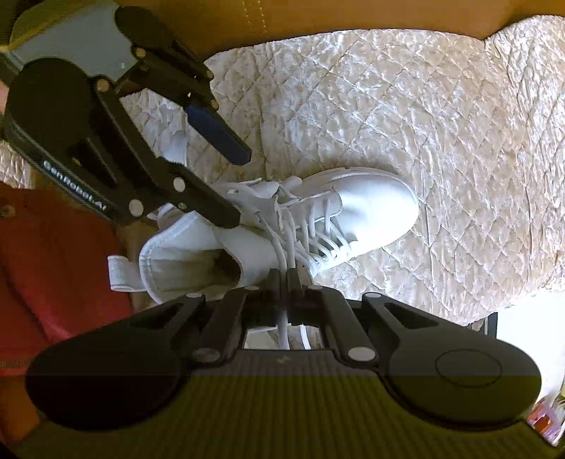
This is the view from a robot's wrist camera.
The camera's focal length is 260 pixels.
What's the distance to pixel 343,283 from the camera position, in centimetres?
Roughly 35.2 centimetres.
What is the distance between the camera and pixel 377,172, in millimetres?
307 millimetres.
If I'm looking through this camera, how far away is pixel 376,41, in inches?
Maybe 13.1 inches.
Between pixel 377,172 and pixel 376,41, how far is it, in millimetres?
Close to 237 millimetres.
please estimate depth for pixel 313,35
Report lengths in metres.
The depth is 0.340 metres.
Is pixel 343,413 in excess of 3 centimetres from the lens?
Yes
